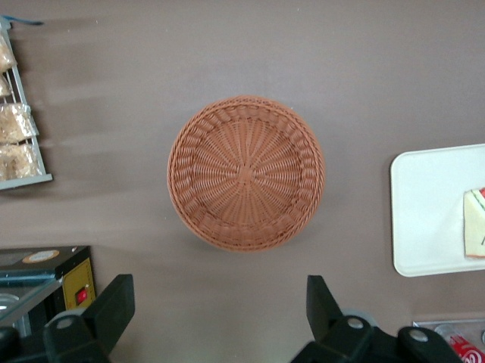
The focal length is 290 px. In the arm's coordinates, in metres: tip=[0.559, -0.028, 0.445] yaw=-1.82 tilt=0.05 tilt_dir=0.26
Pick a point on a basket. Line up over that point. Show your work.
Basket: pixel (245, 172)
Spot straight below the gripper: (242, 185)
Gap right in the picture ≈ 0.006 m
Gap up in the picture ≈ 0.028 m
Picture right, in the arm's axes = (cos(yaw), sin(yaw)) = (cos(-1.82), sin(-1.82)) = (-0.247, -0.969)
Picture up, in the arm's axes = (-sin(yaw), cos(yaw)) = (0.969, -0.247)
Move = gap right × picture right + gap up × picture up = 0.006 × (-0.247, -0.969) + 0.028 × (0.969, -0.247) = (0.026, -0.013) m
New position = tip + move = (0.559, -0.028) + (0.026, -0.013) = (0.585, -0.041) m
Distance to move = √(0.026² + (-0.013)²) = 0.029 m
Lined up before moving (within 0.02 m)? 0.029 ≥ 0.02, so no
